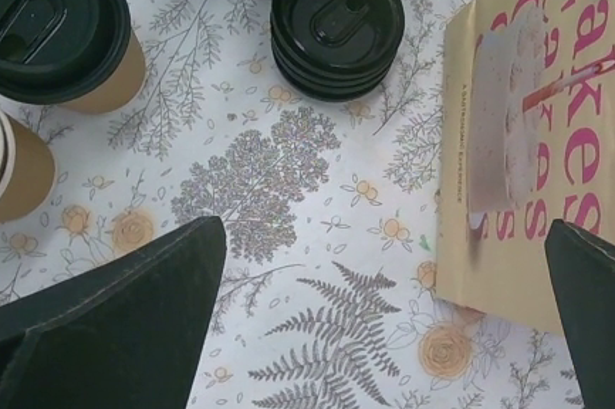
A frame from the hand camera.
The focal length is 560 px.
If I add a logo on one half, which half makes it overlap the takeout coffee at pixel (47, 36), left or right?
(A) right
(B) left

(B)

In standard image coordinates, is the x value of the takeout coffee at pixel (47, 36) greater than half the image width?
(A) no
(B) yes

(A)

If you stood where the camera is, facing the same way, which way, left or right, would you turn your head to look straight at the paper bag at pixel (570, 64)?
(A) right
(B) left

(A)

